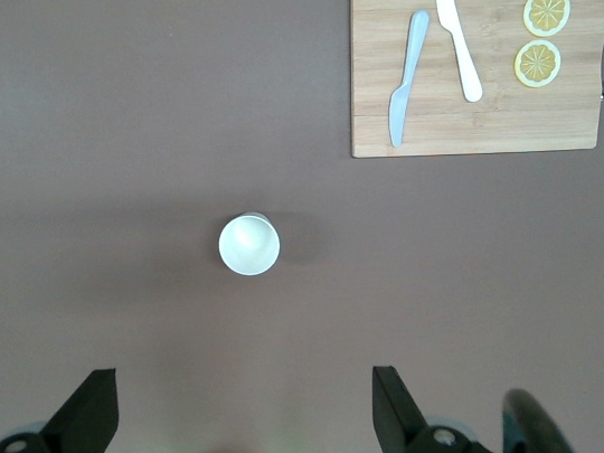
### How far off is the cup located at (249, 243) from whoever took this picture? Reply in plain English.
Relative to the camera, the cup located at (249, 243) sits at a depth of 0.59m.

